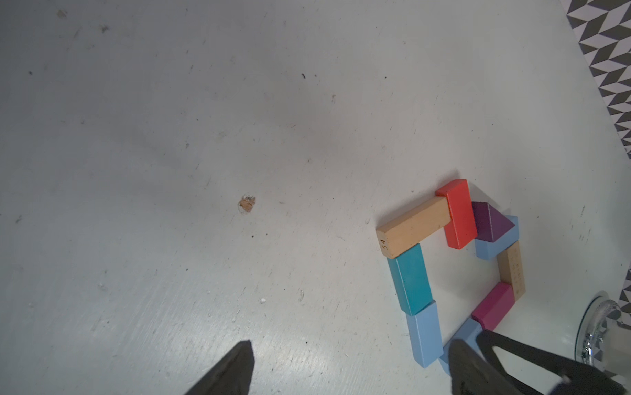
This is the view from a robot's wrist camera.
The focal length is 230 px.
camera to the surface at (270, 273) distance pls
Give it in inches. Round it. roughly 7 inches
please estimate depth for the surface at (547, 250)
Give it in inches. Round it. roughly 13 inches
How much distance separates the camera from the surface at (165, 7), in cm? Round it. roughly 14 centimeters
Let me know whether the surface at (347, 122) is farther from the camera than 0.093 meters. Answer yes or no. yes
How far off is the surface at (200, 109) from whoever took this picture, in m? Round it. roughly 0.15 meters
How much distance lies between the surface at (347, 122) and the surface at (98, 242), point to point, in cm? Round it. roughly 17 centimeters
